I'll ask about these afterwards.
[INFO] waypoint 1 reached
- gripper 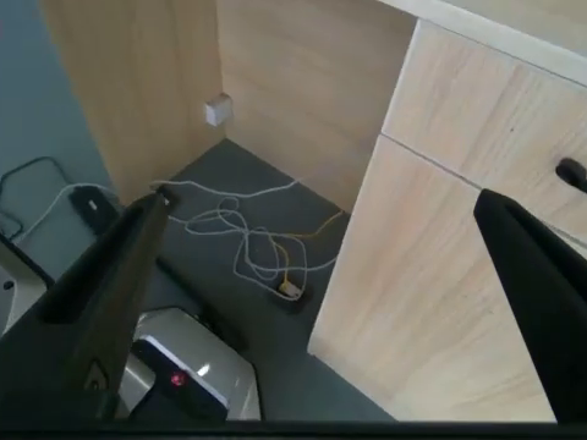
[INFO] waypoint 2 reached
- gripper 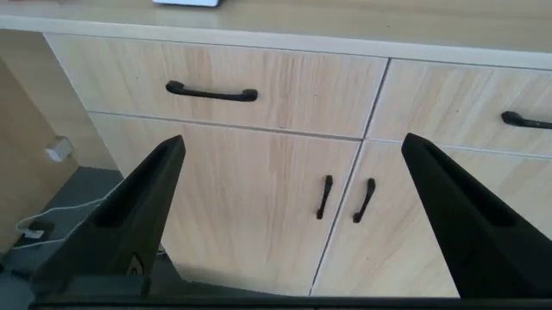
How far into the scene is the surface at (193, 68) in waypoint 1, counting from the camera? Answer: 1.25 m
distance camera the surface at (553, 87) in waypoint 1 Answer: 0.31 m
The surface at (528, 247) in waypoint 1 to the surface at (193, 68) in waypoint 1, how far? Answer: 1.30 m
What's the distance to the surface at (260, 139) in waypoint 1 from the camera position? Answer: 1.39 m
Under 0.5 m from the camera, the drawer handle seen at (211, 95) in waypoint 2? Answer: yes
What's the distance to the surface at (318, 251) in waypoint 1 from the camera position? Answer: 1.27 m
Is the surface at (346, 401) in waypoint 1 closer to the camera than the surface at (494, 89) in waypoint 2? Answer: no
